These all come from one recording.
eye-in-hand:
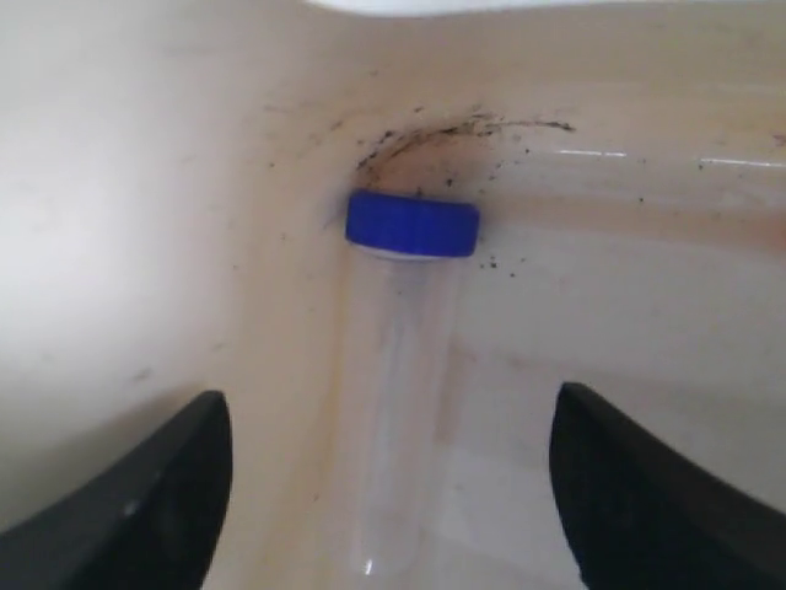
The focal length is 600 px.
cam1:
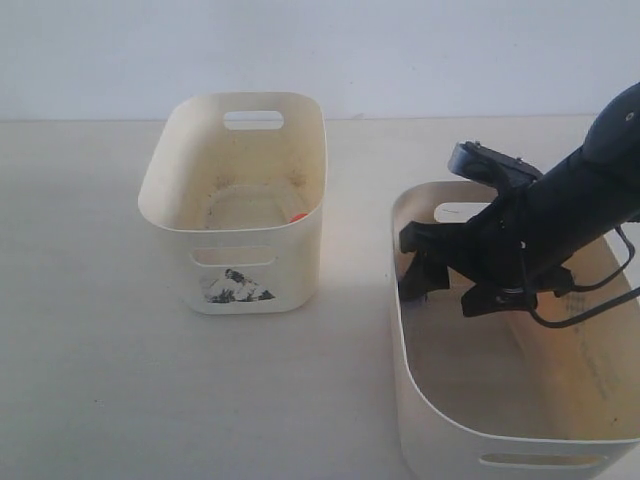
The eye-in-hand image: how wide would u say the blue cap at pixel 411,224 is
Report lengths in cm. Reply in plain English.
Close to 1.3 cm.
